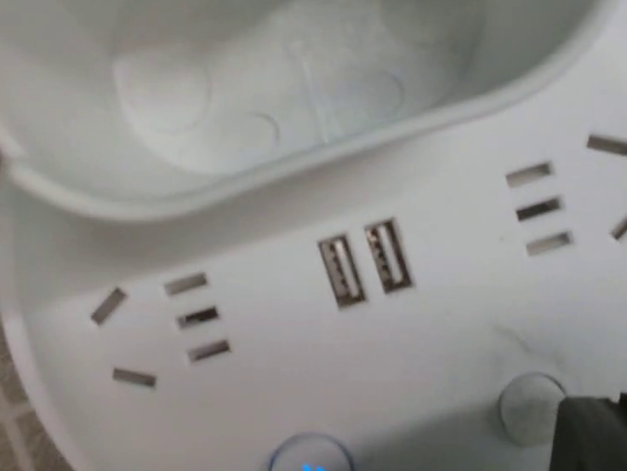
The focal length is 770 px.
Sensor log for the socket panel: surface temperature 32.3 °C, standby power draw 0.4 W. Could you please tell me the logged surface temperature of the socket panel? 32.3 °C
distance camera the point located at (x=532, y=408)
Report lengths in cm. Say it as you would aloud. fourteen centimetres
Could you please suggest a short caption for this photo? Power outlet panel with USB ports
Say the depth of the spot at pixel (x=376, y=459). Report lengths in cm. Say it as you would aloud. fourteen centimetres
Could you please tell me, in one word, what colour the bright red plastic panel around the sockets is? White
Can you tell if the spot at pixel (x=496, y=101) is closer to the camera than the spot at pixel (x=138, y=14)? yes
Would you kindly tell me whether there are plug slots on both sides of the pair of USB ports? Yes, on both sides
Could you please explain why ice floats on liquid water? Ice floats because it is less dense than liquid water.
